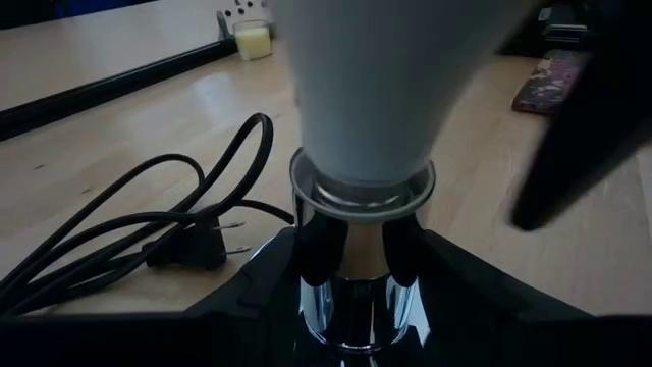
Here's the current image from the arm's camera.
Q1. Work out how far the gripper fingertips are from the lightbulb at pixel (x=362, y=92). Round it. Reply in plain English.
A1. Around 6 centimeters, I'd say.

